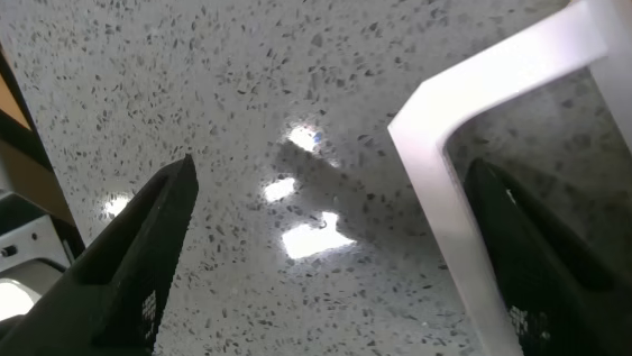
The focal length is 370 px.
Prompt: How far from the camera would you say the spot at [383, 34] is in millimeters?
Response: about 137 millimeters

Prompt: What's the distance to the spot at [278, 218] from the camera position in millimeters?
Response: about 163 millimeters

Prompt: For my depth test, please say which of the spot at [30, 248] and the spot at [210, 142] is the farther object.
Response: the spot at [30, 248]

Prompt: Which one is closer up, the spot at [575, 189] or the spot at [76, 165]?
Response: the spot at [575, 189]

Prompt: how far away is the spot at [383, 34] from the spot at [210, 142]
Answer in millimeters.
Response: about 88 millimeters

Prompt: How long would a straight line from the spot at [278, 218] to the spot at [575, 189] be in millimeters?
Response: about 111 millimeters

Prompt: Depth of the spot at [28, 128] from the viewer in millimeters?
Response: about 291 millimeters

Prompt: If you stretched a string from the spot at [28, 128] straight to the spot at [30, 248], how long would it be in millimeters?
Response: about 100 millimeters

